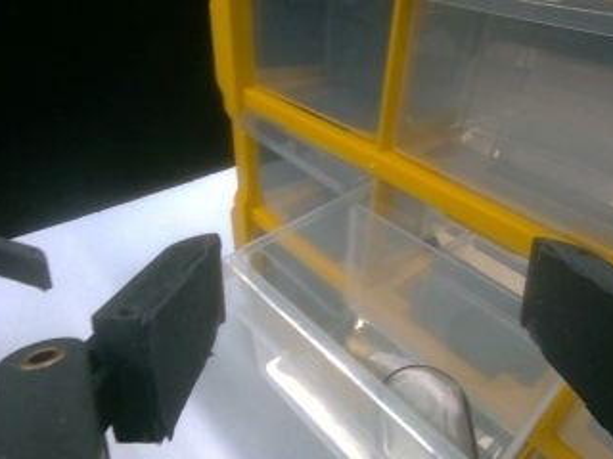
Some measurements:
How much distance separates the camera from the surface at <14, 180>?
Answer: Roughly 478 mm
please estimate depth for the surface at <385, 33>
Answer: Roughly 180 mm
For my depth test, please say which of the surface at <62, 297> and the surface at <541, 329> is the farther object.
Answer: The surface at <62, 297>
